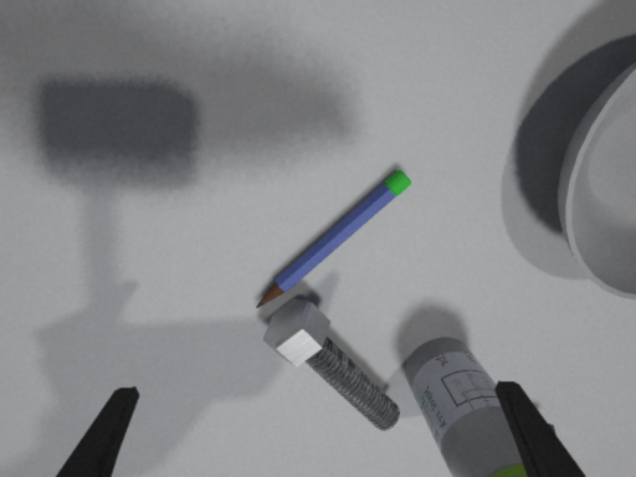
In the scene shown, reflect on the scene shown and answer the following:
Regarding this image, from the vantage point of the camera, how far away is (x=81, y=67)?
0.179 meters

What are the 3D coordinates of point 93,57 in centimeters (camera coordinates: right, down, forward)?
(-9.9, -7.9, 17.8)

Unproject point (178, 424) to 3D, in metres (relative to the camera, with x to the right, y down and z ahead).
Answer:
(-0.091, 0.121, 0.263)

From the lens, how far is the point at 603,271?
22.2 centimetres

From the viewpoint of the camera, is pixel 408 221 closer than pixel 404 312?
Yes

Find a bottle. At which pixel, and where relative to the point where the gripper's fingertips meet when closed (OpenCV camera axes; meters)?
(462,410), offset (0.076, 0.047, 0.096)

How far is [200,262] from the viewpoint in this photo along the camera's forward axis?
22.2cm

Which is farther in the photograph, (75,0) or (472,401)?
(472,401)

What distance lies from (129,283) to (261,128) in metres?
0.111

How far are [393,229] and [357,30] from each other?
103 mm

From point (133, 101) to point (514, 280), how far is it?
0.237 metres

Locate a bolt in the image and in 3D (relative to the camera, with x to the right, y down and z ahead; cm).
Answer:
[304, 338], at (-0.7, 5.2, 21.3)

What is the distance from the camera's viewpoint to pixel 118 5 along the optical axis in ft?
0.565

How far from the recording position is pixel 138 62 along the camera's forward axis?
181 millimetres

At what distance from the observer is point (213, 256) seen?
22.2cm

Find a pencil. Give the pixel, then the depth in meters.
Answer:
[338,235], 0.216 meters

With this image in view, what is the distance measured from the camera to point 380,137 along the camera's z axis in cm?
20.9

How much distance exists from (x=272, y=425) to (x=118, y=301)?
0.431 ft

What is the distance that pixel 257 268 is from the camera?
0.228 metres

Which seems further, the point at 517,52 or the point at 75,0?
the point at 517,52
